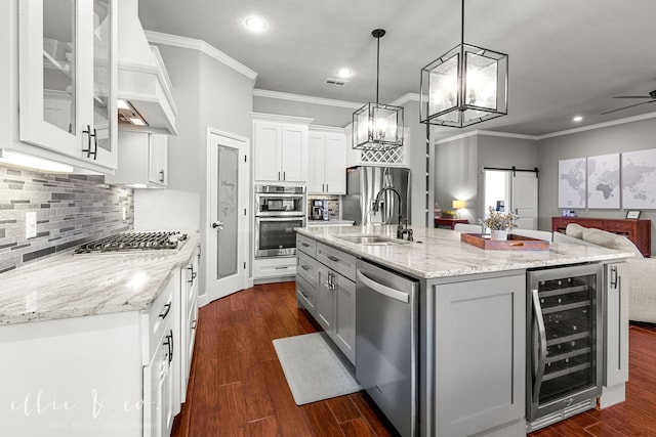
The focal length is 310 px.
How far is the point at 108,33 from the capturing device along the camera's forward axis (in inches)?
53.1

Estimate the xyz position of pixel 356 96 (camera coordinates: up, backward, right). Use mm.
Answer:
(2106, -5270, 487)

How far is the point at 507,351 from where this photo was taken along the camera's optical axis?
4.90ft

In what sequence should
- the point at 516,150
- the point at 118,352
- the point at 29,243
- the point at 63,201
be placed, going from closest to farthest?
the point at 118,352 → the point at 29,243 → the point at 63,201 → the point at 516,150

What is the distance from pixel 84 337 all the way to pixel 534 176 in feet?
30.9

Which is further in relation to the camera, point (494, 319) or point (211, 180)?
point (211, 180)

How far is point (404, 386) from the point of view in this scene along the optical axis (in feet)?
4.81

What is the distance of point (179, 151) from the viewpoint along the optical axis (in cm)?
352

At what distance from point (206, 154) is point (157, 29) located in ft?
4.48

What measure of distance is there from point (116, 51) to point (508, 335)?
231cm

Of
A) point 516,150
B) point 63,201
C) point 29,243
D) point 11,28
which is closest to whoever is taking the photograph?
point 11,28

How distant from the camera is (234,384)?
2055 mm

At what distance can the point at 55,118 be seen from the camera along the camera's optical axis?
932 millimetres

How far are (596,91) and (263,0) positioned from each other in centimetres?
528

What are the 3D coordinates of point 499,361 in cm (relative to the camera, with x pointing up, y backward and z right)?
(-69, -148, 83)

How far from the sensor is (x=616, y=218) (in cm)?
633

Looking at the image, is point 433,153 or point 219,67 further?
point 433,153

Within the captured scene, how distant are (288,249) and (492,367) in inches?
134

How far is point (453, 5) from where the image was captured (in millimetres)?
2826

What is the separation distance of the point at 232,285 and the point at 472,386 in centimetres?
328

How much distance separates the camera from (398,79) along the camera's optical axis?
14.9ft

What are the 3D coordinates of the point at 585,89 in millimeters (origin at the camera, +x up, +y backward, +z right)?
(2025, -4785, 4042)

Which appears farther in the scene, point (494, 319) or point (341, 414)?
point (341, 414)
